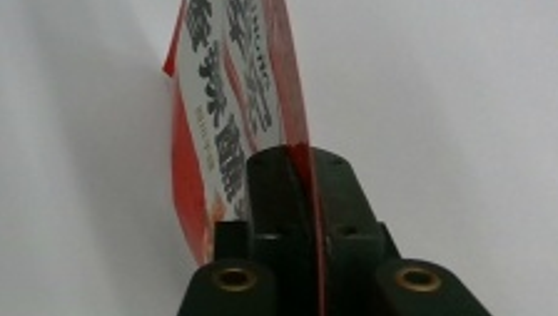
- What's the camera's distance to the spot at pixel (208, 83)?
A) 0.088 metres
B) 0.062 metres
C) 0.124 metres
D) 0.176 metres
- D)
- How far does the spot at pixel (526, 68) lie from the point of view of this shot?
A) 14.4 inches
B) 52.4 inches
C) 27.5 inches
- A)
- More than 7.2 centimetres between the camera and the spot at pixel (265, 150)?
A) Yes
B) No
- A)
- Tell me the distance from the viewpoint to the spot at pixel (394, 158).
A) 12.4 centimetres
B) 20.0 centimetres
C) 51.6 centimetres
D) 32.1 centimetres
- D)
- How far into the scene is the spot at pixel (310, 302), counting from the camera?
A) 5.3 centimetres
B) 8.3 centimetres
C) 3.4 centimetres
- B)
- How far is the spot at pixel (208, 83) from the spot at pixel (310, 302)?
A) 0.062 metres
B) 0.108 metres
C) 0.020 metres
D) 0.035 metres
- B)
